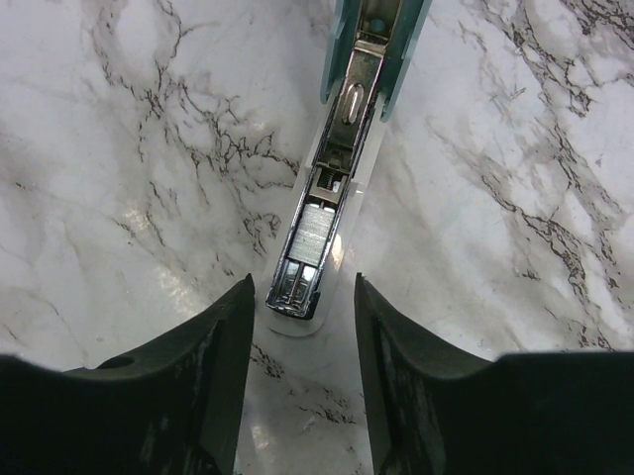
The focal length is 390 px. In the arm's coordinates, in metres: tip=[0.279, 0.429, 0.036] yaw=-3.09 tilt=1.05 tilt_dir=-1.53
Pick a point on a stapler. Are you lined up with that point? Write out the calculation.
Stapler: at (374, 34)
Spot straight below the gripper: (303, 290)
Gap right in the image ≈ 0.025 m
Gap up in the image ≈ 0.084 m
Image right, in the arm's axes = (cos(yaw), sin(yaw)) = (cos(-3.09), sin(-3.09)) = (-0.999, -0.052)
Image up, in the arm's axes = (-sin(yaw), cos(yaw)) = (0.052, -0.999)
Move = gap right × image right + gap up × image up = 0.025 × (-0.999, -0.052) + 0.084 × (0.052, -0.999) = (-0.021, -0.085) m
Target = tip + move = (0.279, 0.429) + (-0.021, -0.085) = (0.258, 0.344) m
Distance to move = √((-0.021)² + (-0.085)²) = 0.088 m
Lined up (within 0.02 m)? 0.088 ≥ 0.02, so no
